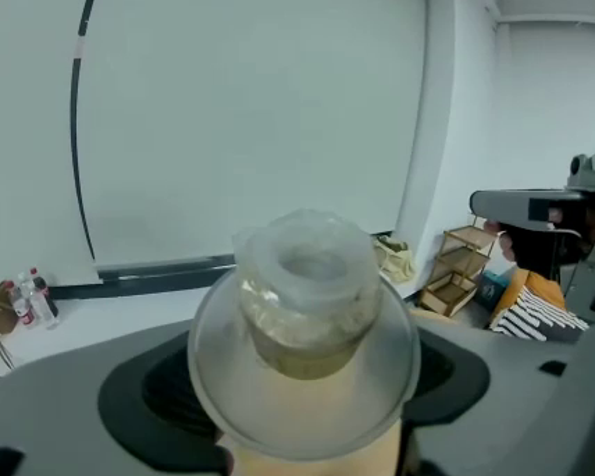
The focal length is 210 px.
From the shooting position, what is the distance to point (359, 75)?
0.82 m

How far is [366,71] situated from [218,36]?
0.71 metres

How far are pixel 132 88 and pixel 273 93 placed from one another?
50.3cm

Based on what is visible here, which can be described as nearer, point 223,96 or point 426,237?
point 223,96

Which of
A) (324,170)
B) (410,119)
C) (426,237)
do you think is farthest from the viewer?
(426,237)

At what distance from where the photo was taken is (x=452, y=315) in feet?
4.86

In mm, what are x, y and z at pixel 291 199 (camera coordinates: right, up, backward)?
(-29, 173, -936)

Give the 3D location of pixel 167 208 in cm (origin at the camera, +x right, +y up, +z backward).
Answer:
(-47.9, 10.3, -69.8)

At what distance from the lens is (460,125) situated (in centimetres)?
107.1

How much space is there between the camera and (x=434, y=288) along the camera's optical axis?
1669 mm

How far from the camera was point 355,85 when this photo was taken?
0.83 metres

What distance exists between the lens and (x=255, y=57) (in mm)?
604

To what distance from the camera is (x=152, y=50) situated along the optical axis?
445mm

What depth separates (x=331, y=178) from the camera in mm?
996

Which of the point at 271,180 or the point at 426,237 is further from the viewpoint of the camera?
the point at 426,237

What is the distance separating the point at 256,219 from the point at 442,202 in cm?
125.8

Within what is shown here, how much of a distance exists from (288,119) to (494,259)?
2.29 metres

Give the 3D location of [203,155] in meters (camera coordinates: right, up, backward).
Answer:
(-0.340, 0.293, -0.683)

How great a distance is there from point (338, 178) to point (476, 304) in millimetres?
1954

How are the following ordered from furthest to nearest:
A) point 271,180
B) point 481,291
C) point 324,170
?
point 481,291 → point 324,170 → point 271,180

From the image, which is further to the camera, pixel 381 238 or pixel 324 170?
pixel 381 238

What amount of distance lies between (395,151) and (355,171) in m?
0.35

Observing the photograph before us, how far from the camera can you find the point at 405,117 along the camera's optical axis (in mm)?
1066
